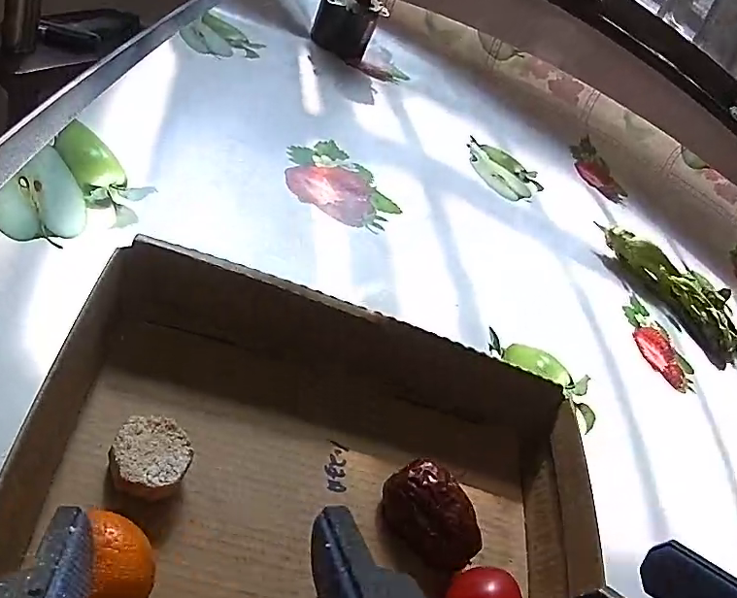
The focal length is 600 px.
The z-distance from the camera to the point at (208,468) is 19.7cm.
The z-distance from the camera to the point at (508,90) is 61.9cm.
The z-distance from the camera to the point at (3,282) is 19.9cm.
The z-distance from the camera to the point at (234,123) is 37.4cm.
